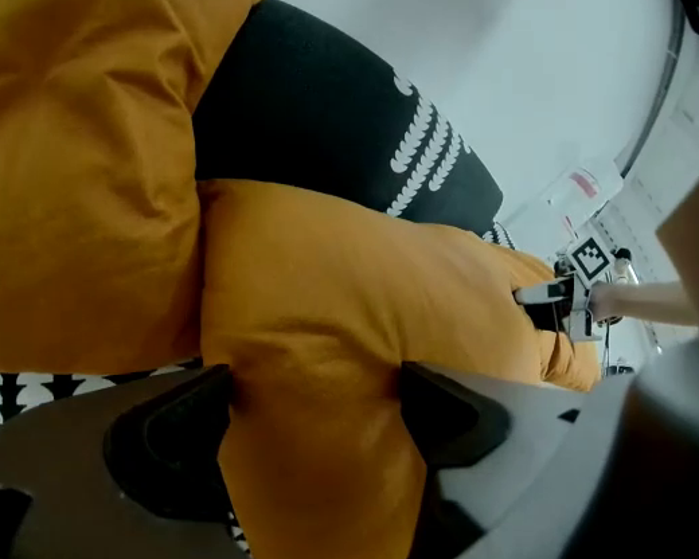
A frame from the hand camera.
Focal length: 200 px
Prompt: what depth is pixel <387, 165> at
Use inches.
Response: About 13.2 in from the camera.

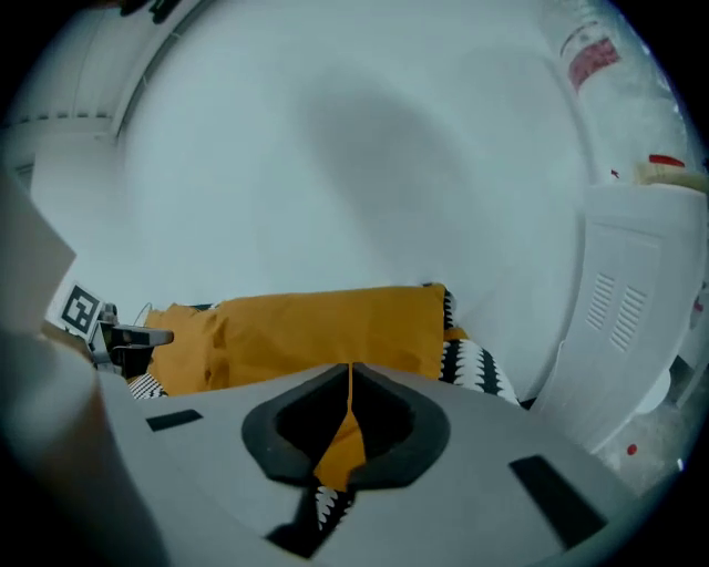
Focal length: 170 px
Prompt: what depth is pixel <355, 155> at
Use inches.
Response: About 11.9 in from the camera.

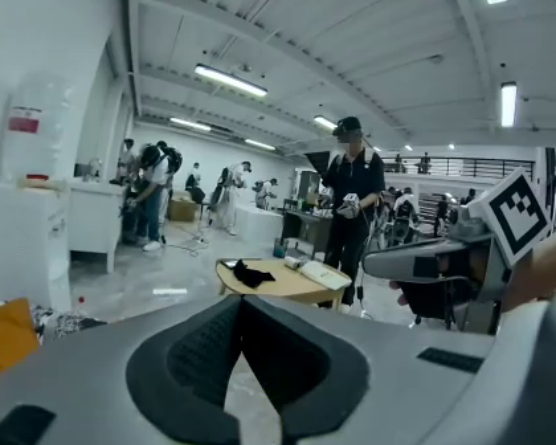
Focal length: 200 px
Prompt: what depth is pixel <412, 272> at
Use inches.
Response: About 7.1 in from the camera.

